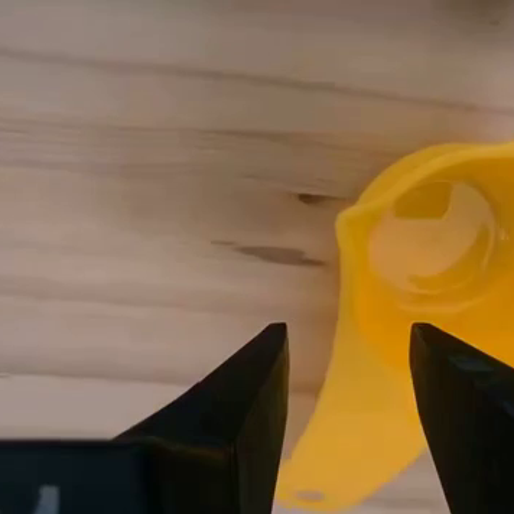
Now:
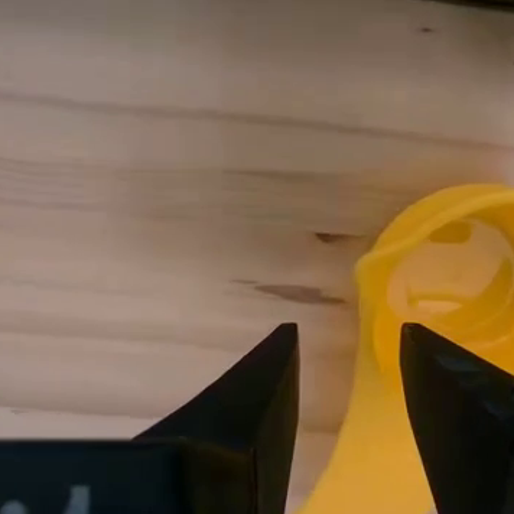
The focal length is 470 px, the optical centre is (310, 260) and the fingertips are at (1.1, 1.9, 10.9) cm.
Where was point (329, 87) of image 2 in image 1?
[311, 44]
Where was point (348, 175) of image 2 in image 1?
[329, 135]
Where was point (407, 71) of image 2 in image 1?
[387, 29]
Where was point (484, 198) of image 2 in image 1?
[460, 154]
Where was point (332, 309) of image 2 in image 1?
[313, 271]
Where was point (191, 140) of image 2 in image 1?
[171, 97]
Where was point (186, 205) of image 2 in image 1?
[167, 165]
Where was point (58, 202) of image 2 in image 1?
[37, 162]
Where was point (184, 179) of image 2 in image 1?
[164, 138]
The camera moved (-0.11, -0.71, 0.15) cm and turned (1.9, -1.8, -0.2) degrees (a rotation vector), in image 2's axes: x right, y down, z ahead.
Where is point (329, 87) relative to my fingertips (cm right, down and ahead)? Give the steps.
Match in image 1: (311, 44)
Lens distortion: small
Without the rotation = (311, 44) rotated by (-1.9, 1.8, 0.2) degrees = (326, 63)
Disparity in y = 63 - 87 = -24 px
Pixels from centre = 63 - 260 = -197 px
Depth = (focal length × move down - pixels from centre × move ahead) / disparity = (470 × (-0.71) - (-197) × 0.15) / (-24) = (-333.7 - (-29.55)) / (-24) = -304.15 / (-24) = 12.7 cm
Right of the camera = (x - centre x) × depth / focal length = (329 - 310) × 12.7 / 470 = 0.5 cm
Down from the camera = (y - centre y) × depth / focal length = (87 - 260) × 12.7 / 470 = -4.7 cm
Offset = (right, down, depth) - fingertips = (0.5, -4.7, 12.7) - (1.1, 1.9, 10.9) = (-0.6, -6.6, 1.8) cm
Is that point where the fingertips would close? no
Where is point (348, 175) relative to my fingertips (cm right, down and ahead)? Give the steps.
Match in image 1: (329, 135)
Lens distortion: small
Without the rotation = (329, 135) rotated by (-1.9, 1.8, 0.2) degrees = (344, 151)
Disparity in y = 151 - 175 = -24 px
Pixels from centre = 151 - 260 = -109 px
Depth = (focal length × move down - pixels from centre × move ahead) / disparity = (470 × (-0.71) - (-109) × 0.15) / (-24) = (-333.7 - (-16.35)) / (-24) = -317.35 / (-24) = 13.2 cm
Right of the camera = (x - centre x) × depth / focal length = (348 - 310) × 13.2 / 470 = 1.1 cm
Down from the camera = (y - centre y) × depth / focal length = (175 - 260) × 13.2 / 470 = -2.4 cm
Offset = (right, down, depth) - fingertips = (1.1, -2.4, 13.2) - (1.1, 1.9, 10.9) = (0.0, -4.3, 2.3) cm
Is that point where the fingertips would close? no
